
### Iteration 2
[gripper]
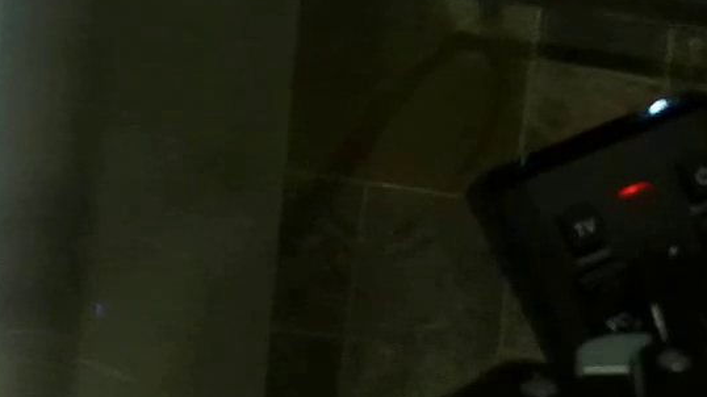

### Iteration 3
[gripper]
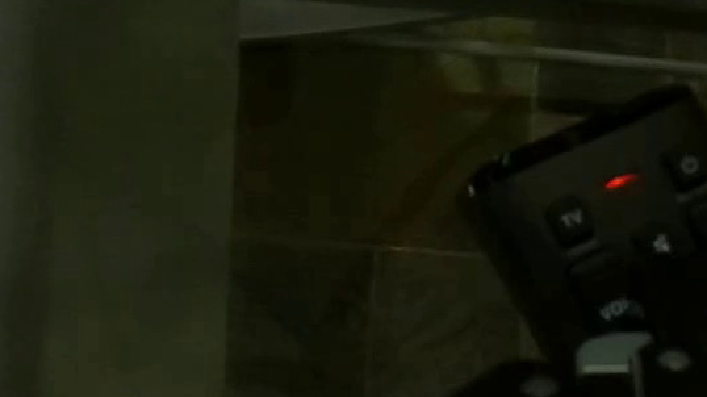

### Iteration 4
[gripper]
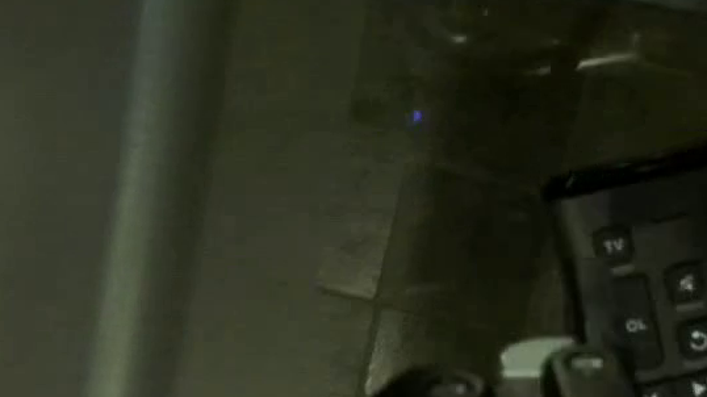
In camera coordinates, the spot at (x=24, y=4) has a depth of 10 in.
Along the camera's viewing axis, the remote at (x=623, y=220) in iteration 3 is 7 in out.
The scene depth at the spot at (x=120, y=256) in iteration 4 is 10 in.
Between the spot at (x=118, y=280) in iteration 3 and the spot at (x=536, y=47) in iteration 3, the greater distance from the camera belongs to the spot at (x=536, y=47) in iteration 3.
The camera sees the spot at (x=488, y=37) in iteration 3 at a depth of 39 in.
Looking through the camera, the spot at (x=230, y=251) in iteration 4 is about 10 in away.
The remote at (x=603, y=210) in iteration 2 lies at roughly 7 in from the camera.
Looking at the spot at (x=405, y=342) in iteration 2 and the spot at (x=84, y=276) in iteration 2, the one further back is the spot at (x=405, y=342) in iteration 2.
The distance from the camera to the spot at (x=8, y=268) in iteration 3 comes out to 8 in.
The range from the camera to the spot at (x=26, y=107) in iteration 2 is 8 in.
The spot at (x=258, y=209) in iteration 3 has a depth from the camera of 38 in.
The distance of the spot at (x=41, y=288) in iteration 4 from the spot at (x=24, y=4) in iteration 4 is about 3 in.
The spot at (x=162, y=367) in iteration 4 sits 10 in from the camera.
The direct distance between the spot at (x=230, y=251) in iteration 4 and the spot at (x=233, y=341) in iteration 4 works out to 1 in.
